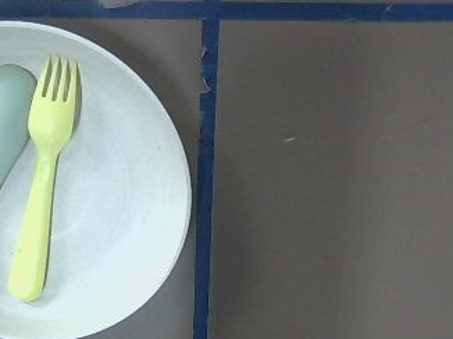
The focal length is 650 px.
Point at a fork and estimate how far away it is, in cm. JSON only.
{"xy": [53, 109], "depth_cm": 37.3}
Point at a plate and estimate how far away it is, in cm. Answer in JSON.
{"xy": [121, 213], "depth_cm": 41.2}
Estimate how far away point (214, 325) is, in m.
0.447
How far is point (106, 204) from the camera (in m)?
0.410
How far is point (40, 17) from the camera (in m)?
0.371
